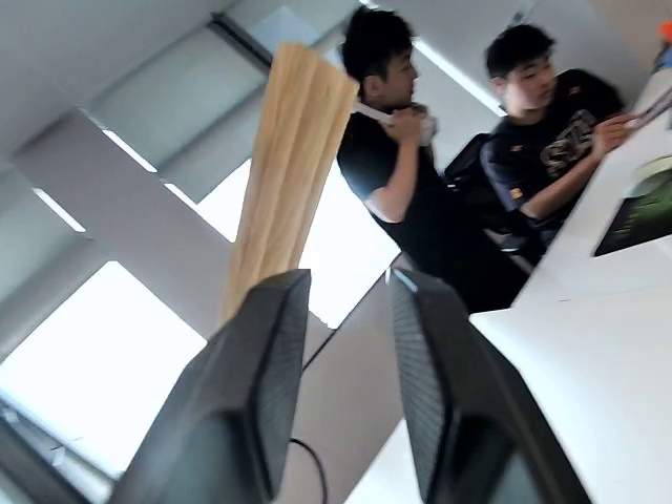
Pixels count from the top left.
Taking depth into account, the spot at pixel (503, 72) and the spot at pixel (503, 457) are 125.5 cm apart.
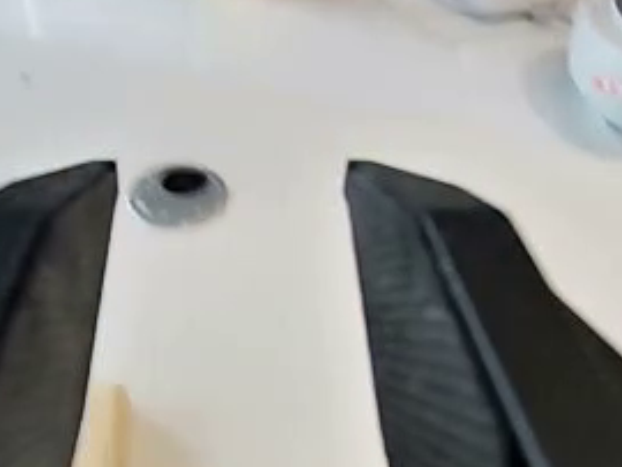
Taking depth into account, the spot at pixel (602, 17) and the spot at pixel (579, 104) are 6.4 cm apart.
